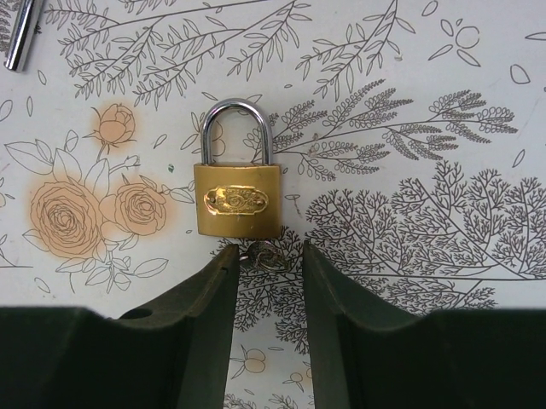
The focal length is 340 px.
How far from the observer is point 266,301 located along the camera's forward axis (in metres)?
0.163

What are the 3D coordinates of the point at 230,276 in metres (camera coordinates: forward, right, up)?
(0.115, -0.015, -0.023)

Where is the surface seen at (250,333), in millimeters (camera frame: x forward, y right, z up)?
(169, -12, -64)

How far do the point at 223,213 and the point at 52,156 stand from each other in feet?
0.296

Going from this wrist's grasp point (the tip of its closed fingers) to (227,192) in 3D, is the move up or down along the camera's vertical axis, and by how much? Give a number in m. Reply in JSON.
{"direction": "up", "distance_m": 0.025}

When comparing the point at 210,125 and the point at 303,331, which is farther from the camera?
the point at 303,331

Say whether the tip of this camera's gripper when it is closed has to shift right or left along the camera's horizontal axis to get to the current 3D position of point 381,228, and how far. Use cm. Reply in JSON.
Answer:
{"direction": "right", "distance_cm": 4.9}

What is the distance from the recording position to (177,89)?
0.143 metres

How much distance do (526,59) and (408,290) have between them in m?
0.102

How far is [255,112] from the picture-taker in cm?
13.8

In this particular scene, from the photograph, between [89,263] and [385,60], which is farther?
[89,263]

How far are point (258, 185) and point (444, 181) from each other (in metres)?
0.077

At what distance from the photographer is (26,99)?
0.153 meters

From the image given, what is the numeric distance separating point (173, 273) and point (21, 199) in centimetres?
8.6

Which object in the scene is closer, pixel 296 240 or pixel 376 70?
pixel 376 70

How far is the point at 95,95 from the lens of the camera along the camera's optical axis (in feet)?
0.486

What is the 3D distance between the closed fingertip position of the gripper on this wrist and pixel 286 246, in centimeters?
0.9

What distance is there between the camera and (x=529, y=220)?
137 millimetres

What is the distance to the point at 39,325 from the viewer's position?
0.034m

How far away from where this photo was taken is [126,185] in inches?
6.19

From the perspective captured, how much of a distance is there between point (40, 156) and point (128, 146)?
0.152 ft

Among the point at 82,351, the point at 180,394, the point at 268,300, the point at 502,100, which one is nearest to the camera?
the point at 82,351

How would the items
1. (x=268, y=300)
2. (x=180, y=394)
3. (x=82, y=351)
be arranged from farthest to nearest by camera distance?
(x=268, y=300)
(x=180, y=394)
(x=82, y=351)

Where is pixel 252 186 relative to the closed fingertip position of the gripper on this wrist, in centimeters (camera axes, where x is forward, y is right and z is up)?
(-1.1, -0.7, 2.8)

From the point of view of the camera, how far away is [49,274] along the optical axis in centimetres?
17.7

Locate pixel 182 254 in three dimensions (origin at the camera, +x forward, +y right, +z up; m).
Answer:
(0.163, -0.044, -0.022)

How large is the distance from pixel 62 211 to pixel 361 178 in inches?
5.70
